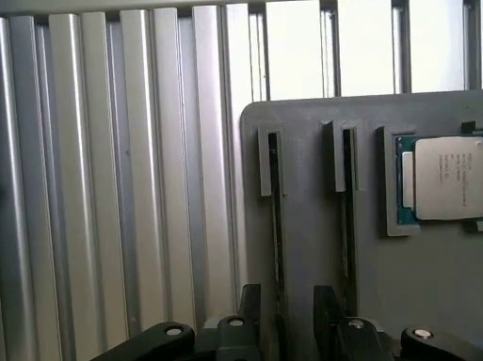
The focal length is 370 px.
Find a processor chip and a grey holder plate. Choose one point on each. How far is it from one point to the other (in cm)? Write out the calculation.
Processor chip: at (450, 164), depth ≈ 18.7 cm
Grey holder plate: at (448, 277), depth ≈ 20.5 cm
Offset in the image plane ≈ 6.2 cm
Depth offset = 20.5 − 18.7 = 1.8 cm
Straight-line distance = √(offset in the image plane² + depth offset²) = √(6.2² + 1.8²) = 6.5 cm
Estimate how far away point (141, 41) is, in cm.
20.9
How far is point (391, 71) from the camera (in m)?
0.21
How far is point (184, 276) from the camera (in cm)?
21.4
